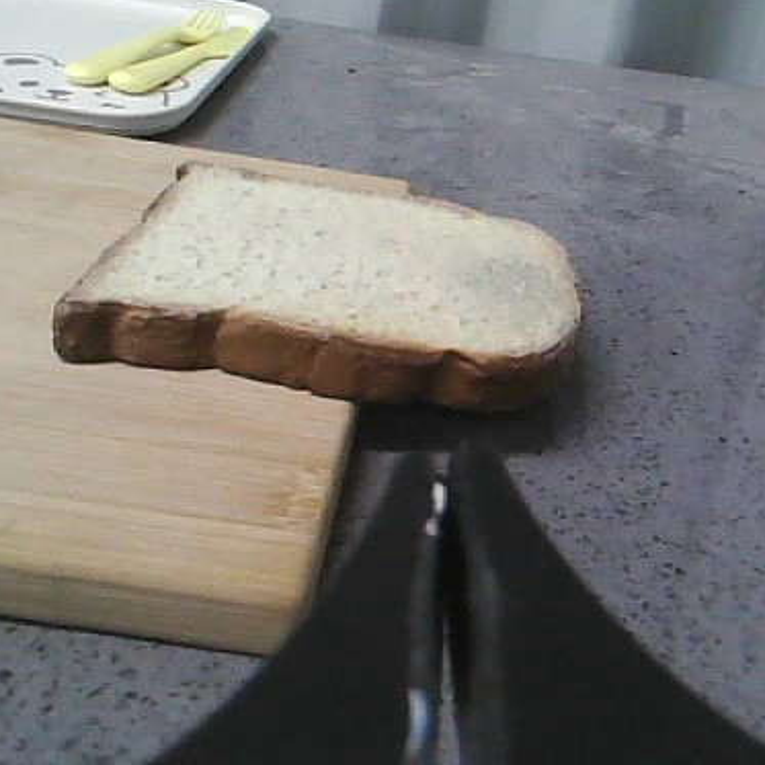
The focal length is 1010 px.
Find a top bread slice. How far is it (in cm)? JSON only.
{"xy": [349, 294], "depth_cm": 28.5}
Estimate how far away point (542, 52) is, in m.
0.770
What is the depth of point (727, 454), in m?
0.296
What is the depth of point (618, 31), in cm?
74.4
